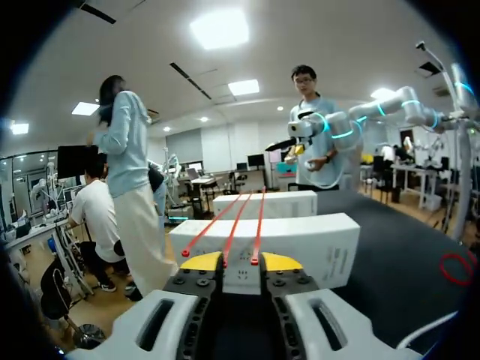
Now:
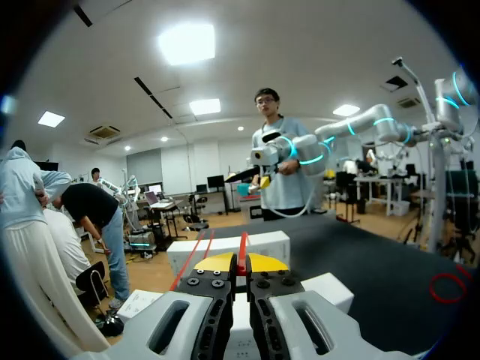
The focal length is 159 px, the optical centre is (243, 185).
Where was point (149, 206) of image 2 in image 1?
[190, 181]
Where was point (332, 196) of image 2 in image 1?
[369, 181]
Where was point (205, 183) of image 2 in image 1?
[246, 161]
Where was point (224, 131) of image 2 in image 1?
[264, 111]
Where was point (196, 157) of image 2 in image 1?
[236, 136]
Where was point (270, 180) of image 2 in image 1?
[304, 149]
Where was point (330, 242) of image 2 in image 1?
[355, 212]
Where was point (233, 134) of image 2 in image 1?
[273, 114]
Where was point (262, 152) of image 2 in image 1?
[298, 125]
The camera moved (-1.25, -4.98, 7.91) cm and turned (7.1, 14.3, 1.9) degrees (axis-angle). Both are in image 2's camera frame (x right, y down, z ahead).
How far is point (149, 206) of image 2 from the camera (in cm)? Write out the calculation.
Match in image 1: (190, 181)
Lens distortion: too large to triangulate
Depth ≈ 207.9 cm
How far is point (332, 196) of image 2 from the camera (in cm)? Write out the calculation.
Match in image 1: (369, 181)
Lens distortion: too large to triangulate
Depth ≈ 310.1 cm
